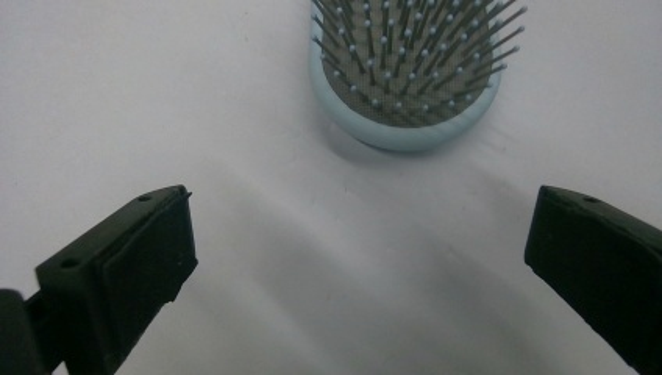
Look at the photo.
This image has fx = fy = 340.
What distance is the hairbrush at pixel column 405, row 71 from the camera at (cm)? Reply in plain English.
Estimated at 11.3 cm.
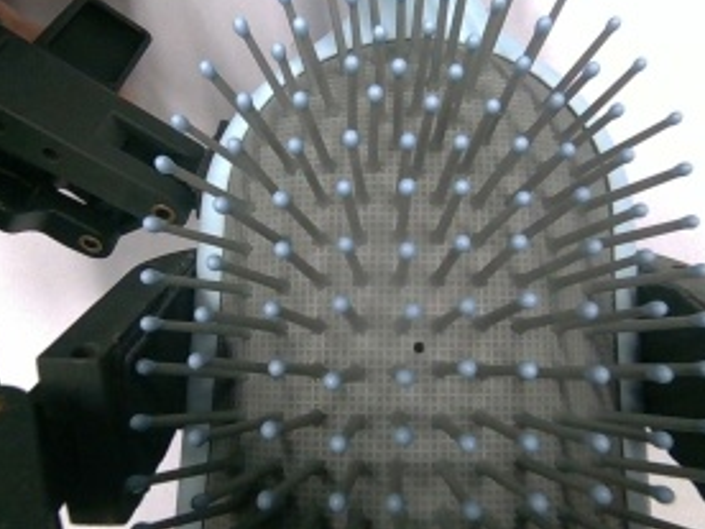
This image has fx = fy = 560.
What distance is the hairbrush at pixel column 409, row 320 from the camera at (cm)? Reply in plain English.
Estimated at 8.0 cm.
